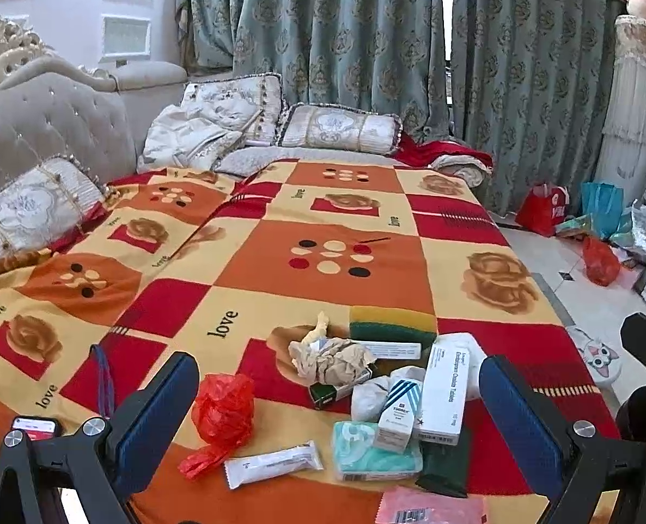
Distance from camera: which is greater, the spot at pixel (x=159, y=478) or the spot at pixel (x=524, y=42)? The spot at pixel (x=524, y=42) is farther.
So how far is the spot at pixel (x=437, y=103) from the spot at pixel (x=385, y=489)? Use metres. They're about 2.02 metres apart.
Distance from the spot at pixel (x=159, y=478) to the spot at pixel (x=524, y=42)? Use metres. Looks like 2.53 metres.
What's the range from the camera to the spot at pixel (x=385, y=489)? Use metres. Roughly 0.24 metres.
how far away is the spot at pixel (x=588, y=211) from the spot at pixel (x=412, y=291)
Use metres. It's about 2.09 metres.
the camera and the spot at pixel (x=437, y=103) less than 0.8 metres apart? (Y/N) N
